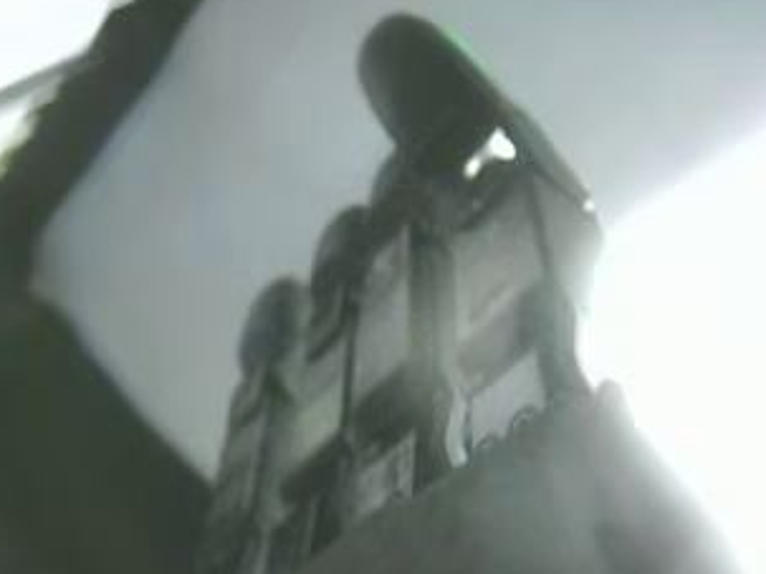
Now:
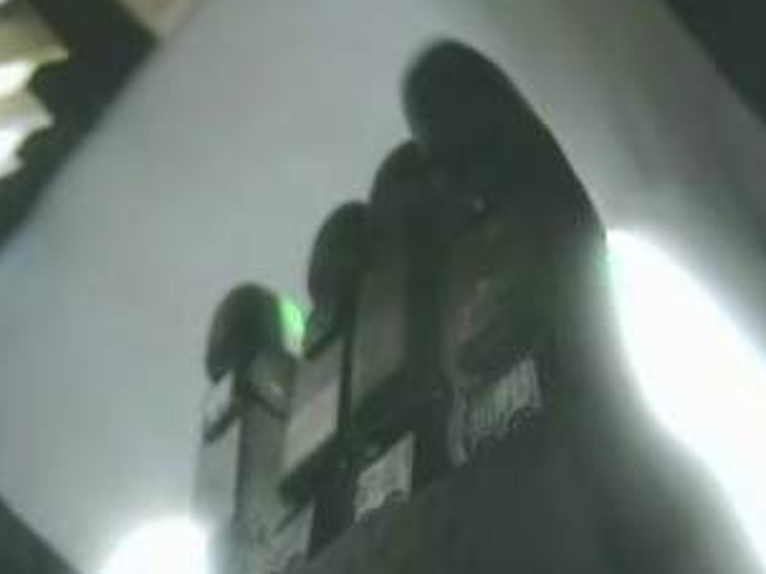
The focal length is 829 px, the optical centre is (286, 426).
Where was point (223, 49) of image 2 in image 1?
out of view
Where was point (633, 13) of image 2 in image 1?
out of view
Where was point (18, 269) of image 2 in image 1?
[147, 137]
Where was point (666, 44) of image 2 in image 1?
out of view
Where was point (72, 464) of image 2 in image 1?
[207, 364]
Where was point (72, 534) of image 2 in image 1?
[207, 441]
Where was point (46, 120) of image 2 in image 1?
out of view
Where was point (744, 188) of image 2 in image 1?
out of view
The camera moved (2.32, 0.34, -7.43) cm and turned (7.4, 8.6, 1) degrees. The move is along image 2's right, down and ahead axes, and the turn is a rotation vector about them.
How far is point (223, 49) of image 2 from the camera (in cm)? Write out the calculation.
In image 1: out of view, so can't triangulate
Depth ≈ 37.9 cm
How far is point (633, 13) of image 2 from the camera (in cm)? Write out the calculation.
In image 1: out of view, so can't triangulate
Depth ≈ 38.2 cm
